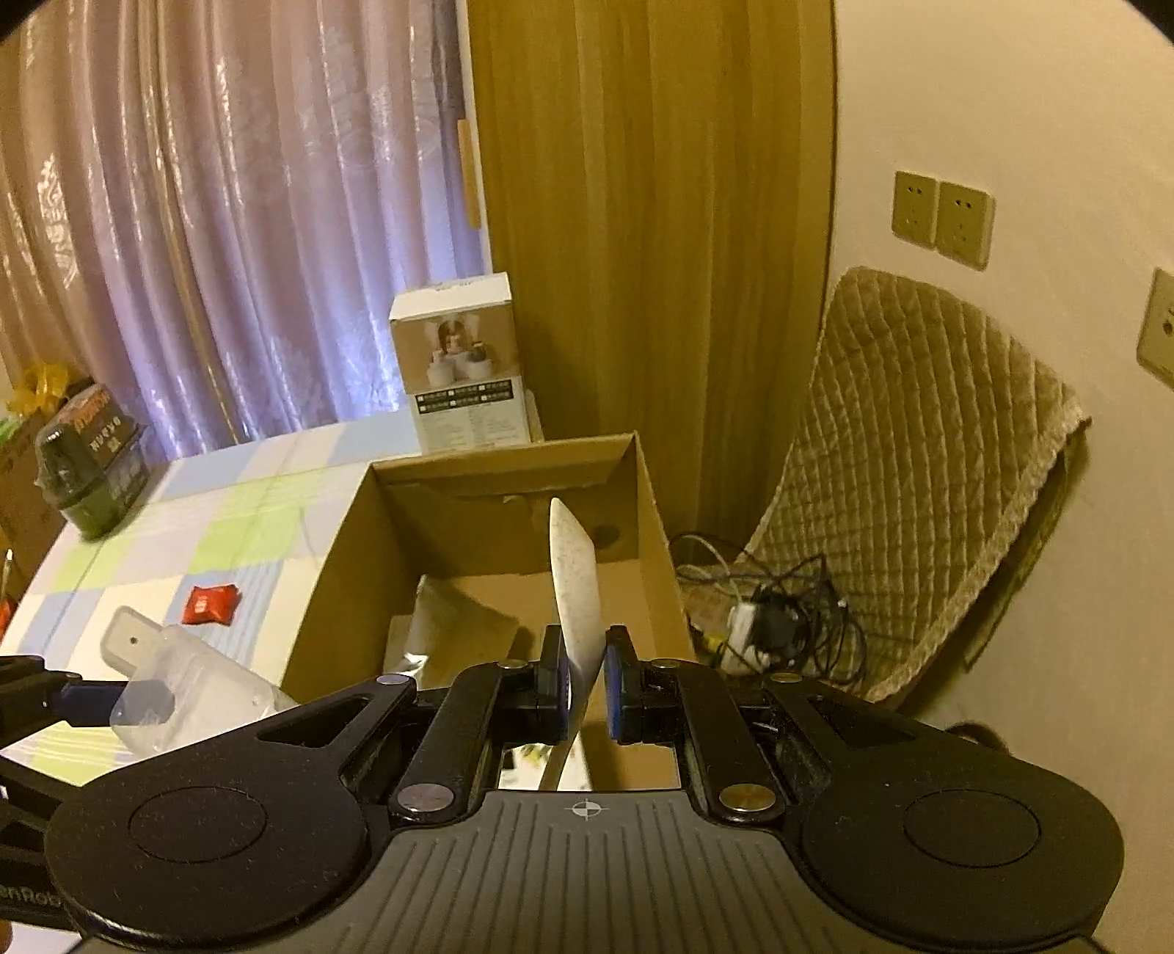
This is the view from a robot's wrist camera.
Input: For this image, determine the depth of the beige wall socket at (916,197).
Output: 20.1 in or so.
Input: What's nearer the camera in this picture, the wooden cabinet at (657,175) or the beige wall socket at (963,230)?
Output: The beige wall socket is nearer the lens.
